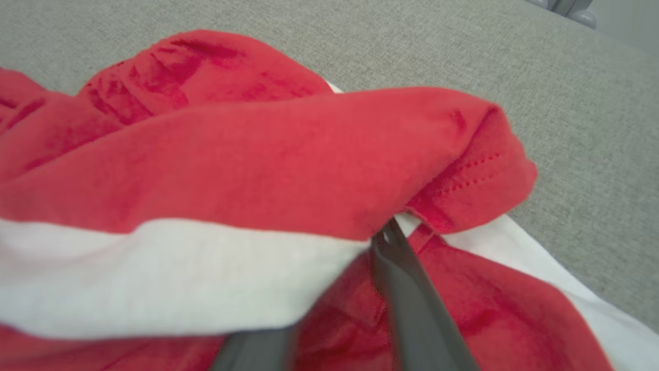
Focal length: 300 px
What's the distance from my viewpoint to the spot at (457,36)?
Roughly 6.7 in.
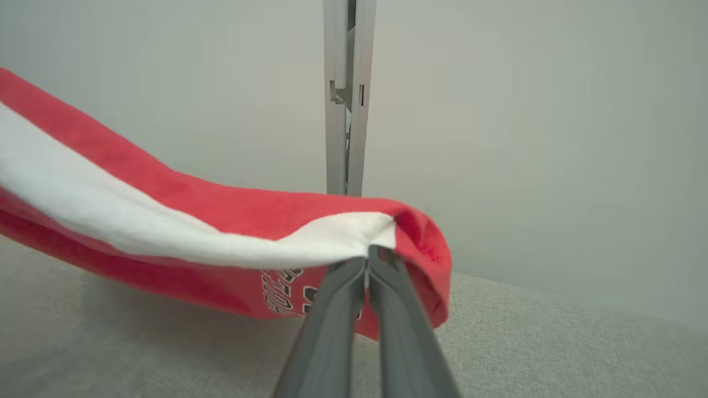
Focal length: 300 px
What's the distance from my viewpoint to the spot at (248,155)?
Roughly 25.5 in.
